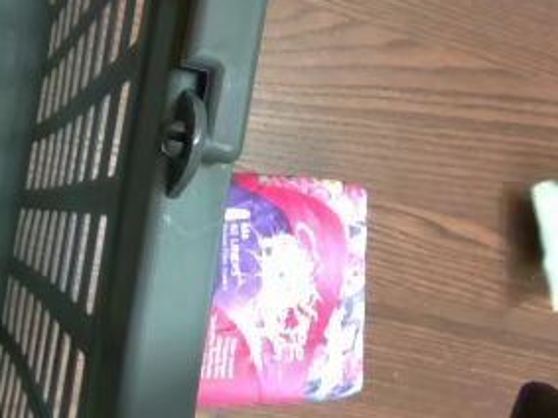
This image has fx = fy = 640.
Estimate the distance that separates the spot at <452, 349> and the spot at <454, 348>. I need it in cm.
My estimate is 0.2 cm.
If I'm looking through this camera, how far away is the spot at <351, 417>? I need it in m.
That's 0.461 m.
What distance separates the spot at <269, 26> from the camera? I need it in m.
It's roughly 0.438 m from the lens.
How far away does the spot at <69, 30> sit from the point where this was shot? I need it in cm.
It's about 27.5 cm away.
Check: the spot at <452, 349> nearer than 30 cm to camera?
no
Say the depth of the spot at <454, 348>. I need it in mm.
It's 495 mm away.
